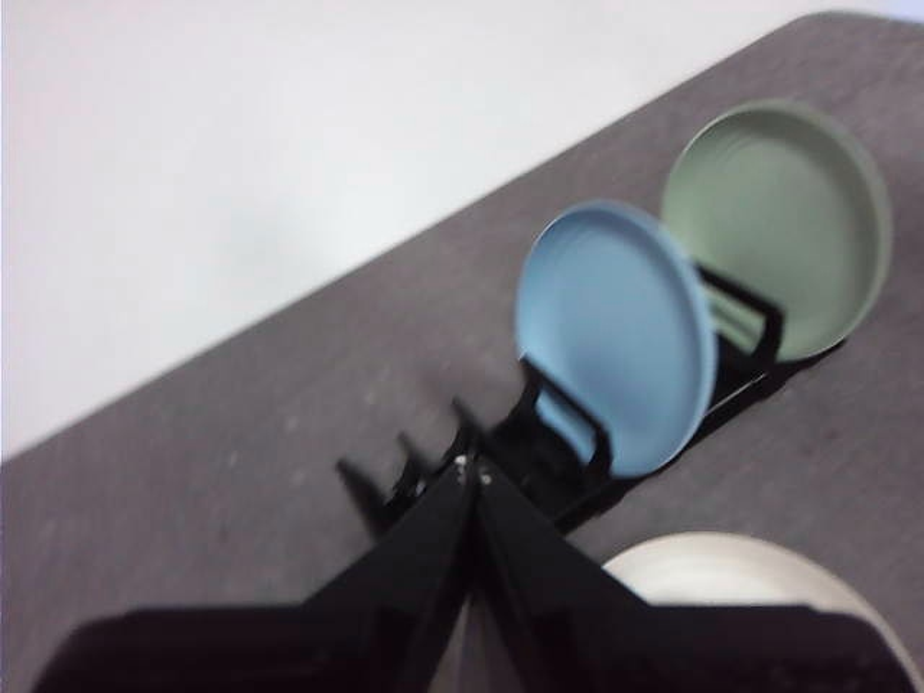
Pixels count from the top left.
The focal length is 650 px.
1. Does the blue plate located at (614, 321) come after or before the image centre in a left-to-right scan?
after
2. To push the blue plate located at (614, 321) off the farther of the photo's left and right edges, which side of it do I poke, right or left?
right
